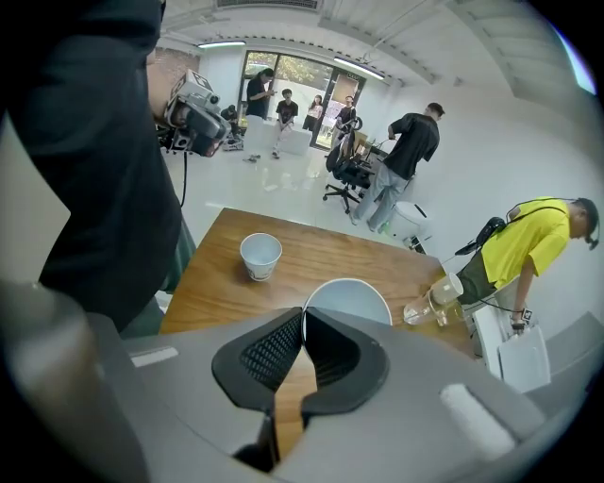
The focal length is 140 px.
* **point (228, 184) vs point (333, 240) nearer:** point (333, 240)
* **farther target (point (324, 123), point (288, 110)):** point (324, 123)
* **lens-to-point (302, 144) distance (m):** 3.1
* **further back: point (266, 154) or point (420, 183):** point (266, 154)
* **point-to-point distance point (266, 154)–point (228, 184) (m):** 1.5
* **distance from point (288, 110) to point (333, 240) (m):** 3.4
